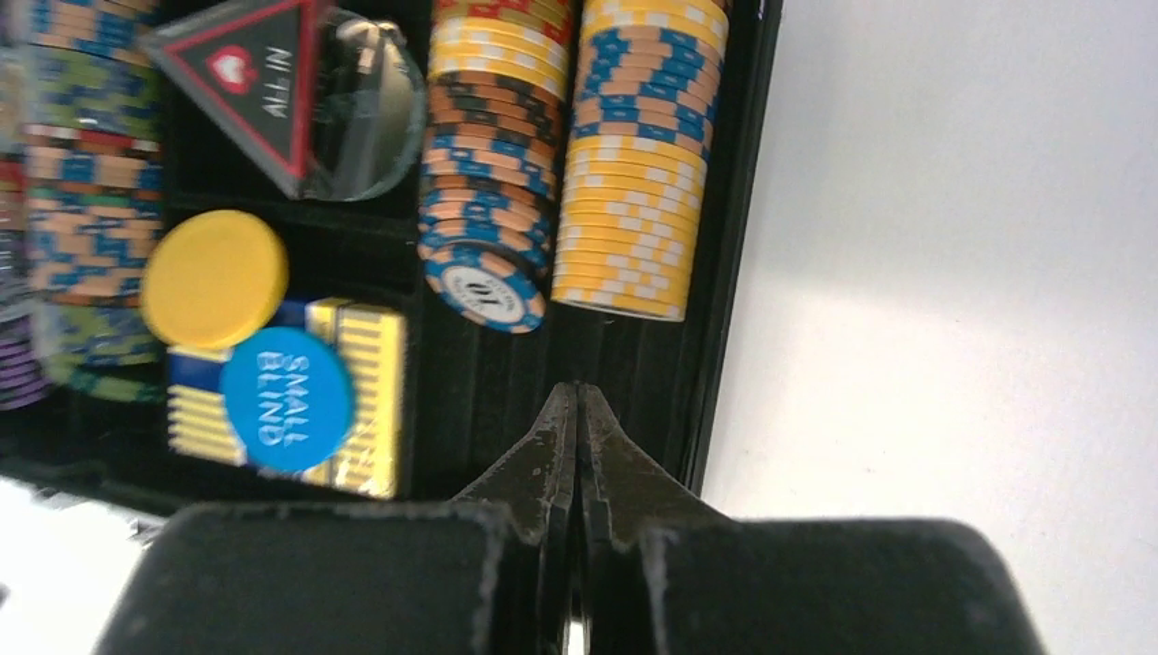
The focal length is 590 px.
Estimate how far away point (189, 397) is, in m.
0.214
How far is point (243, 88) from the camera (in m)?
0.188
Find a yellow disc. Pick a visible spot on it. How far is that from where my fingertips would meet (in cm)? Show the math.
Where the fingertips would meet: at (577, 394), depth ≈ 14.9 cm
Yellow disc: at (215, 280), depth ≈ 19.8 cm
Ahead = object depth − fingertip depth = 19.8 − 14.9 = 4.9 cm
Right of the fingertips ≈ -12.3 cm
Down from the fingertips ≈ -3.3 cm
Total distance = √(ahead² + right² + down²) = √(4.9² + (-12.3)² + (-3.3)²) = 13.6 cm
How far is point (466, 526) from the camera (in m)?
0.033
